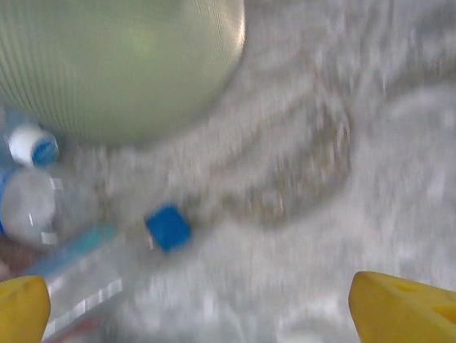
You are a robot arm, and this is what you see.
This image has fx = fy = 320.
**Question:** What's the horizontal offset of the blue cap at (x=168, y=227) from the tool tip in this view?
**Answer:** left 0.019 meters

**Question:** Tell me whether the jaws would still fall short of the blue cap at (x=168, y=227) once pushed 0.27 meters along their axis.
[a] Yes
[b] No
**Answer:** b

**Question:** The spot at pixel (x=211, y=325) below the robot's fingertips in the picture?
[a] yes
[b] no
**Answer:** a

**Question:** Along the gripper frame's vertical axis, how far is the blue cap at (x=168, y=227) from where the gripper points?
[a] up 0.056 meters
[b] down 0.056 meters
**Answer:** b

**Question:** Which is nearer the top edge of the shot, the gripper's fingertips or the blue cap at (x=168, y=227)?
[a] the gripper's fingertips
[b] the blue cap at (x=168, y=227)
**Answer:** b

